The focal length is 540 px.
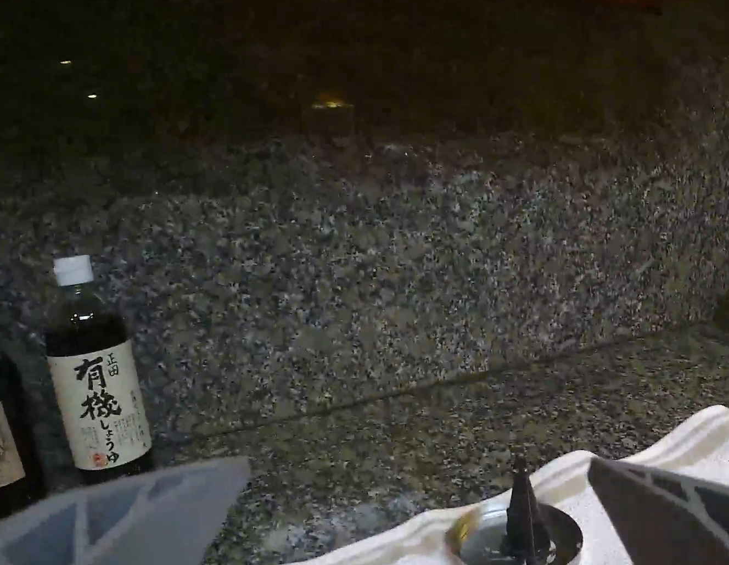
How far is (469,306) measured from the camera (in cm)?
63.0

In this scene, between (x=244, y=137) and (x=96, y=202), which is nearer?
(x=96, y=202)

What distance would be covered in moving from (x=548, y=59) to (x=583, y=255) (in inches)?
9.78

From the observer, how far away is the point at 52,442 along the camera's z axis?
1.653 feet

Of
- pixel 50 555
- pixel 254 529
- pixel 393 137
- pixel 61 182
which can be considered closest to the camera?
pixel 50 555

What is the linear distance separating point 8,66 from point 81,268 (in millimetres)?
207

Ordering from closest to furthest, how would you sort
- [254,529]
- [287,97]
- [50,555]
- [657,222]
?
[50,555] < [254,529] < [287,97] < [657,222]

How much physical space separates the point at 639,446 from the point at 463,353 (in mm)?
246

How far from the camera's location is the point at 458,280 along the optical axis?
62.2cm

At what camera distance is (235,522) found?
39.1cm

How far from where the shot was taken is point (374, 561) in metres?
0.319

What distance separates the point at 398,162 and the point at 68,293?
1.132ft

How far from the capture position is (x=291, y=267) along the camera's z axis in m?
0.561

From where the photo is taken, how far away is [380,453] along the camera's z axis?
476 mm

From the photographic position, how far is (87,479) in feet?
1.448

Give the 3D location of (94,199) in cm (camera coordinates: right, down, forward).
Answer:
(-25.1, -7.8, 49.8)

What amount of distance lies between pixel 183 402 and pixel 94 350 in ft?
0.439

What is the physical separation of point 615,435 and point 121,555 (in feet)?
1.537

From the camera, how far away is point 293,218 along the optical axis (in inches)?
21.89

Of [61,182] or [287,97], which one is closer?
[61,182]

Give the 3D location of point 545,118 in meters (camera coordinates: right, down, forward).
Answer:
(0.219, -0.201, 0.635)

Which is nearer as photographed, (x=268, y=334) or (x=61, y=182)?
(x=61, y=182)

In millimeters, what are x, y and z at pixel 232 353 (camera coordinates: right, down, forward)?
(-136, 72, 551)
